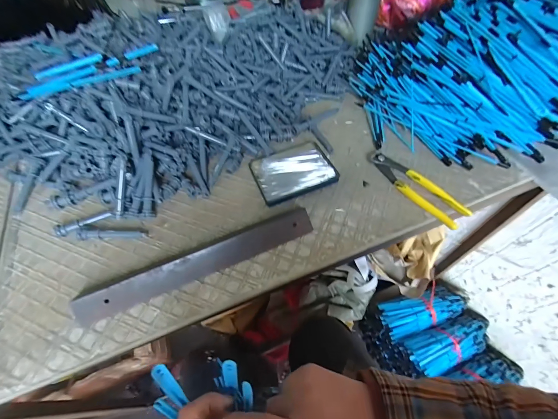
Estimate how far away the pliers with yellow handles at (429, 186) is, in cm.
43.0
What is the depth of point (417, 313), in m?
0.852
